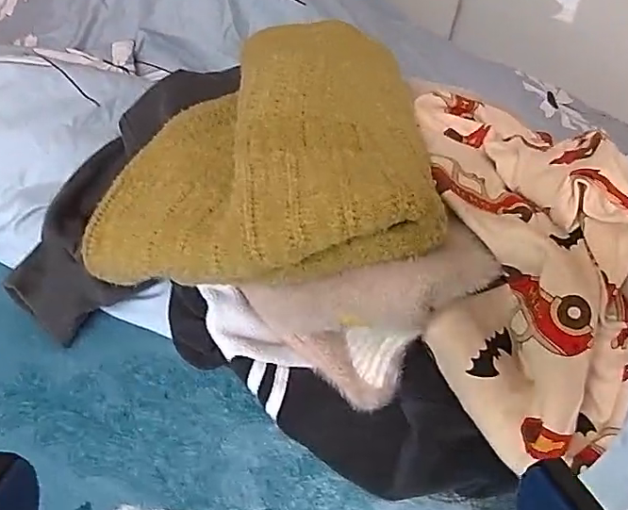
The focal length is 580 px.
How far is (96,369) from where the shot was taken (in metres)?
0.412

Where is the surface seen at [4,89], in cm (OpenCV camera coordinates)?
(-28.9, -16.1, 47.2)

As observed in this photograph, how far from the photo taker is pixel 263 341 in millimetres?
406

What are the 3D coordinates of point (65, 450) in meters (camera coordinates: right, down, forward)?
(-0.168, 0.132, 0.350)

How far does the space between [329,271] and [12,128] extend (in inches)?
13.28

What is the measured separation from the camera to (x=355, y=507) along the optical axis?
1.183ft

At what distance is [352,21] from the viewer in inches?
31.24

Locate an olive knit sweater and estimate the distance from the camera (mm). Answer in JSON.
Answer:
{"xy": [291, 161], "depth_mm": 356}

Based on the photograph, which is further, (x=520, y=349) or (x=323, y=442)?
(x=323, y=442)

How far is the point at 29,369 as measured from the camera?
0.396 metres

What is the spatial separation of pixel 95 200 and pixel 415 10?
1301mm

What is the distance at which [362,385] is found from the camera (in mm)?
382

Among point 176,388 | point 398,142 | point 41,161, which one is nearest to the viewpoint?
point 398,142

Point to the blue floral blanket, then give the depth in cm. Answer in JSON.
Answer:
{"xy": [74, 472], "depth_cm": 33.9}

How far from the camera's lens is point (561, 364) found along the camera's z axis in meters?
0.312

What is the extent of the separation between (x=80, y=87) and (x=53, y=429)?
0.322m

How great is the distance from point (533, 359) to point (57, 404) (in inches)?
12.81

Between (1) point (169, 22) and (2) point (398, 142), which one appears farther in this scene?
(1) point (169, 22)

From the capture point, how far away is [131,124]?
0.500 meters
